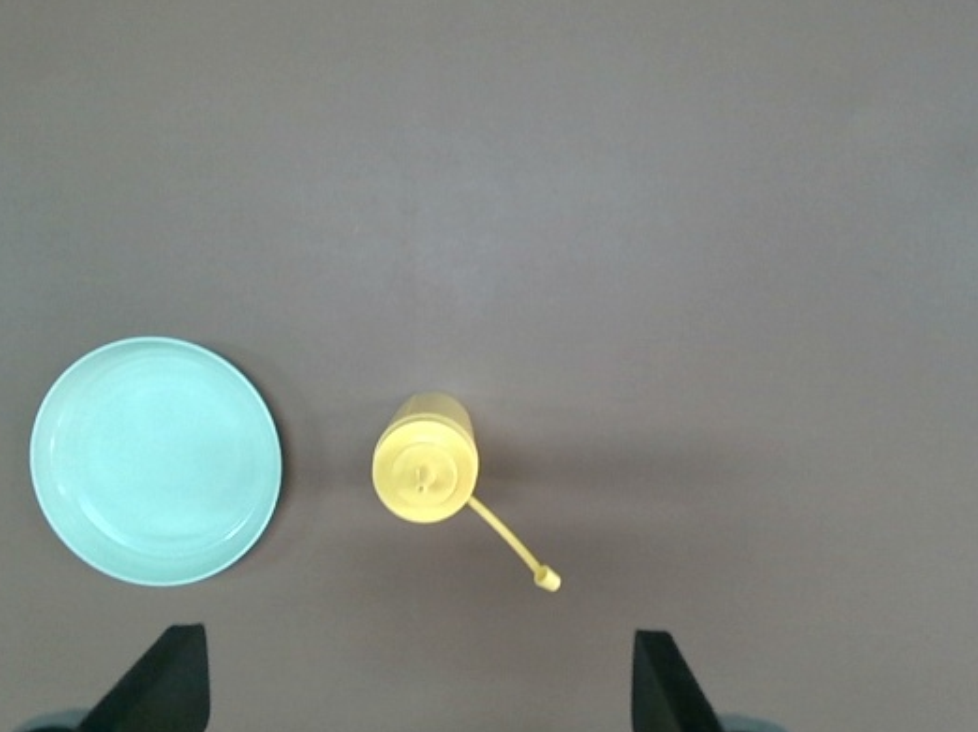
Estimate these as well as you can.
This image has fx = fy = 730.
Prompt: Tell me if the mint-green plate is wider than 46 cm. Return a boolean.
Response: false

